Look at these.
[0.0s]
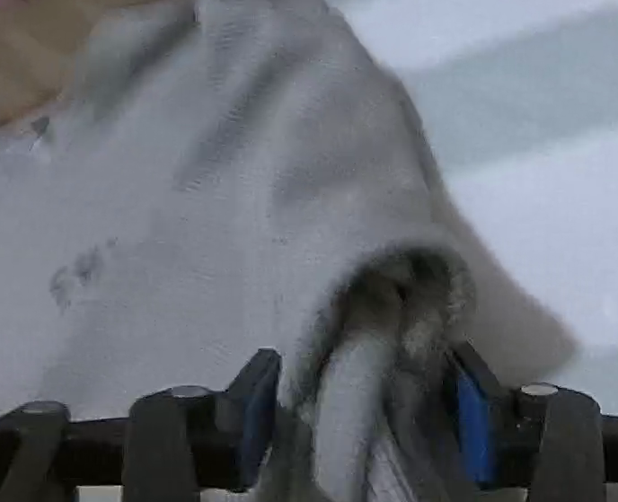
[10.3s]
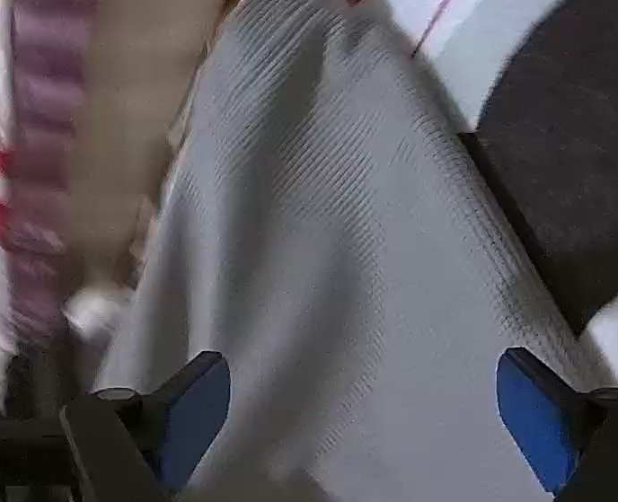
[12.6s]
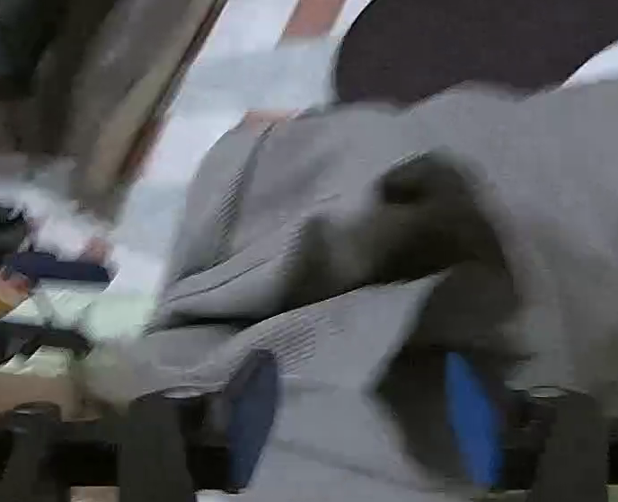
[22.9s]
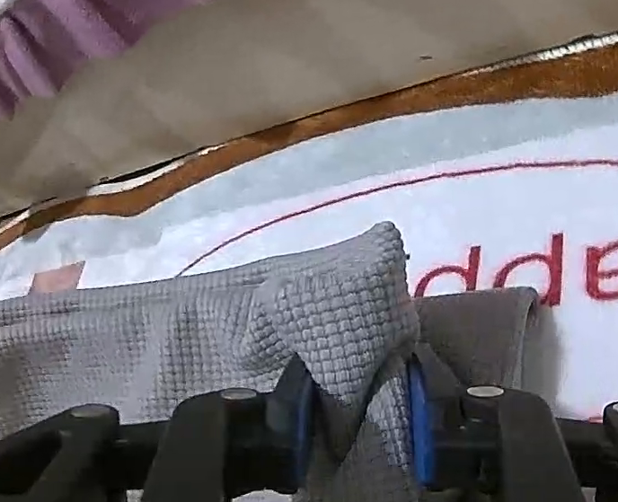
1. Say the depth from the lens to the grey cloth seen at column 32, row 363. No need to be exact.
17 cm.
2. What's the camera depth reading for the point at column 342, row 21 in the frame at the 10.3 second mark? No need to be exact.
23 cm.
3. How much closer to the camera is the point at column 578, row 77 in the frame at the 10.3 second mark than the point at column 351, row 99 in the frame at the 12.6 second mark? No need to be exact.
26 cm.
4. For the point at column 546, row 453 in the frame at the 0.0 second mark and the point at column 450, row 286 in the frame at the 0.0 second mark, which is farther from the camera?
The point at column 450, row 286 in the frame at the 0.0 second mark.
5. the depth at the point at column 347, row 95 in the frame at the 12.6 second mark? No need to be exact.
44 cm.
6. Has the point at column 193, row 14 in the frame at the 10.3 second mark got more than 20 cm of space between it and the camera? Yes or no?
Yes.
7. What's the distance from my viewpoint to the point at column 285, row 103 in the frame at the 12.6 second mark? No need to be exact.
49 cm.
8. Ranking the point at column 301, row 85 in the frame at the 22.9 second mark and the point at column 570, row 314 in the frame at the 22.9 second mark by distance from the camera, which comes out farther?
The point at column 301, row 85 in the frame at the 22.9 second mark.
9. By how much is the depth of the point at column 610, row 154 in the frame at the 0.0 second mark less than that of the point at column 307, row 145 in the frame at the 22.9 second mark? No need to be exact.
12 cm.
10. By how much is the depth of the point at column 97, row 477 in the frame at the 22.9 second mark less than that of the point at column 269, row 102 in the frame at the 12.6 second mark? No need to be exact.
42 cm.
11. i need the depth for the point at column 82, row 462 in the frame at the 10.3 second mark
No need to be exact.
8 cm.
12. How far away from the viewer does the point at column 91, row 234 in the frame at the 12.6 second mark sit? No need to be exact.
66 cm.
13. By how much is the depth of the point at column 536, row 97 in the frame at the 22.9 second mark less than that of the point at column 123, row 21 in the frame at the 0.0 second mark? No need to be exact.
12 cm.
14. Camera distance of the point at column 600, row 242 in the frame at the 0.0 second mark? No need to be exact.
16 cm.
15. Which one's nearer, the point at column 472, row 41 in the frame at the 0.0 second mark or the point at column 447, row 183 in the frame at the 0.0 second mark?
The point at column 447, row 183 in the frame at the 0.0 second mark.
